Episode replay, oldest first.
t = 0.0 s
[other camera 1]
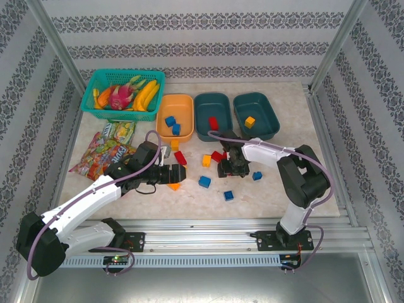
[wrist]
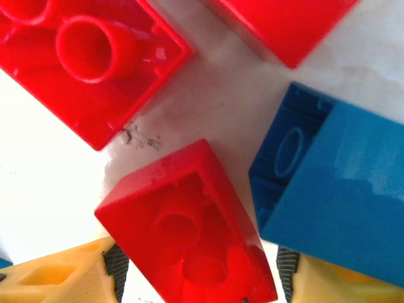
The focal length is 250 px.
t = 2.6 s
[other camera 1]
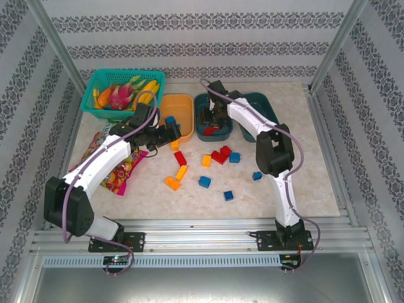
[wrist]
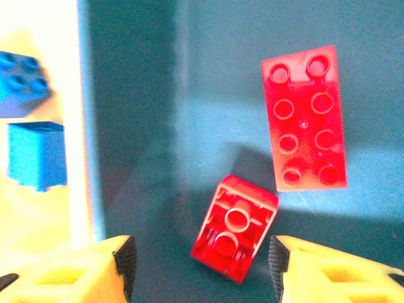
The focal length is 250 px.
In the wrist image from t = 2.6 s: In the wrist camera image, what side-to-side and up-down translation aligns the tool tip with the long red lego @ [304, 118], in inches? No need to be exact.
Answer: right by 2in, up by 1in
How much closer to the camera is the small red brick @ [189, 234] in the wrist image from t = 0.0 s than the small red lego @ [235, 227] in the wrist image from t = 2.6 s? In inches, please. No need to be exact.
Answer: 3in
